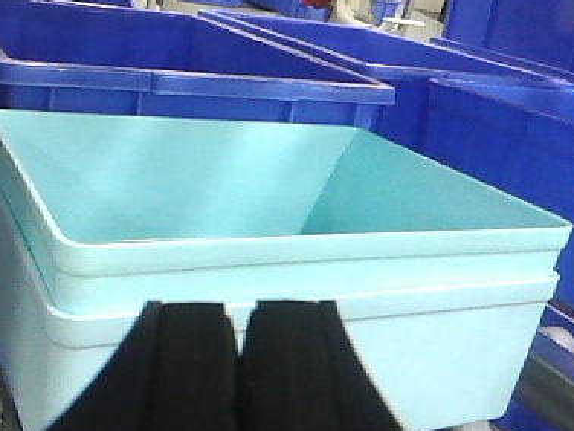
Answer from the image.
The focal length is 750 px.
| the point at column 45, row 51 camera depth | 88.4 cm |
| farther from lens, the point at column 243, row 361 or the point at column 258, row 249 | the point at column 258, row 249 |
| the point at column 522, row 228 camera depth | 45.3 cm |
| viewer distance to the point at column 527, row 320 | 48.5 cm |
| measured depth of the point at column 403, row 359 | 44.7 cm |
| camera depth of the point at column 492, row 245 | 44.1 cm |
